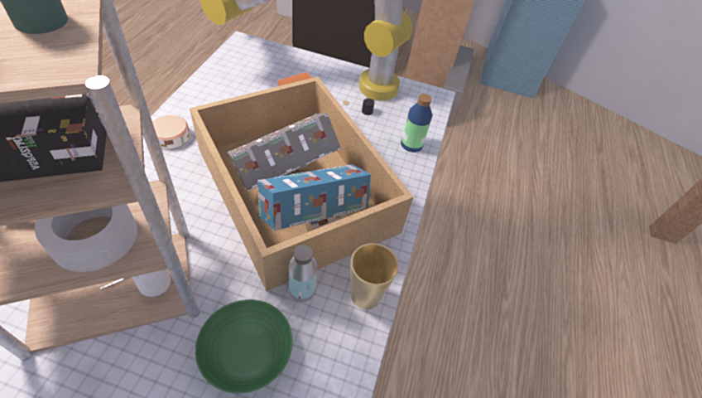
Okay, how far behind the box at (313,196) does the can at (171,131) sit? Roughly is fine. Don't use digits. nineteen centimetres
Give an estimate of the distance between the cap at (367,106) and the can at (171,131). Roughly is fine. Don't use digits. forty-seven centimetres
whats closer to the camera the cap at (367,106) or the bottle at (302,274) the bottle
